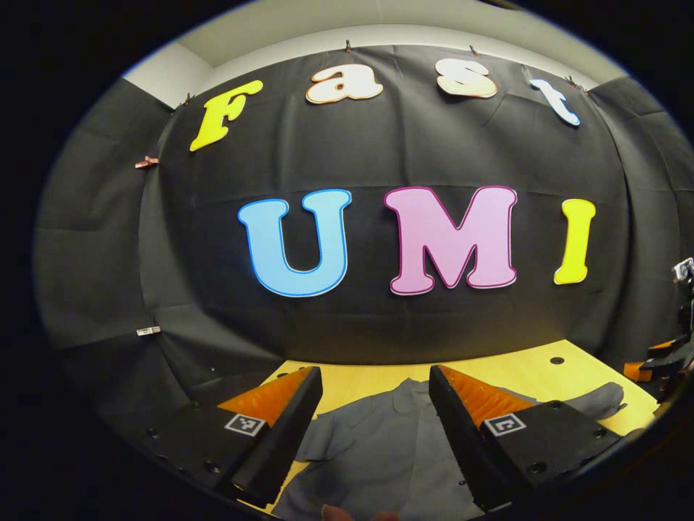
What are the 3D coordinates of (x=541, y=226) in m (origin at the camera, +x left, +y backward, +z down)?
(-0.545, -0.478, -0.118)

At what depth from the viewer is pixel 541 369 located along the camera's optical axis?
17.47 inches

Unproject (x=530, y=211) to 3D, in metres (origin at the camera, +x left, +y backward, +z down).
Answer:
(-0.502, -0.479, -0.161)

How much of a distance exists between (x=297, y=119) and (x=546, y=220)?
2.635ft

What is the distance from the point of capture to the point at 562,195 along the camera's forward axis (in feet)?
1.44

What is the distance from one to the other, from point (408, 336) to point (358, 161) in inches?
23.21

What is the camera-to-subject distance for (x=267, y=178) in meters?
0.59

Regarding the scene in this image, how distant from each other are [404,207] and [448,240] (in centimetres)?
14.8

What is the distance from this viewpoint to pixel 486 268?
53.7 centimetres

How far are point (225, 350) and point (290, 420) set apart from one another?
0.84 meters

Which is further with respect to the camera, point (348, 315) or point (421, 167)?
point (348, 315)

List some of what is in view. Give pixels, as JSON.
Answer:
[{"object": "shirt", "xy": [377, 449]}]

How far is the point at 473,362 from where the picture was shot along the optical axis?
2.006ft

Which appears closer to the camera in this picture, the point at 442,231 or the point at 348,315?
the point at 442,231

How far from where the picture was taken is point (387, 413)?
451 millimetres

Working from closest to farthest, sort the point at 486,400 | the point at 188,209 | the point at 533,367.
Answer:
the point at 486,400, the point at 533,367, the point at 188,209

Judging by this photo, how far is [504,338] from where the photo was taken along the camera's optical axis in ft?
1.86

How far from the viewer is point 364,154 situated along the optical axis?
547 mm
